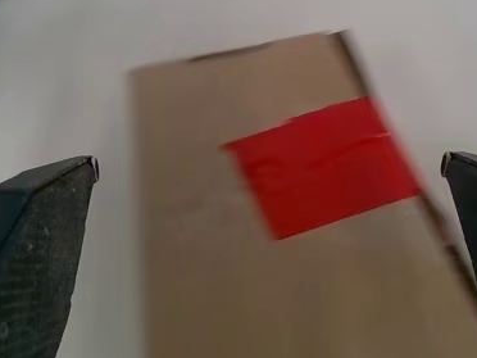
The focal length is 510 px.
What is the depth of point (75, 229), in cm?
8.9
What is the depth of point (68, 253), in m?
0.087
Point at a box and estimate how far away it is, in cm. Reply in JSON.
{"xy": [316, 317], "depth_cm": 12.9}
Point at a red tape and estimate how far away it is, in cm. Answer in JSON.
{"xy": [307, 179], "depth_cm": 16.3}
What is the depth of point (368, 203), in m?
0.152
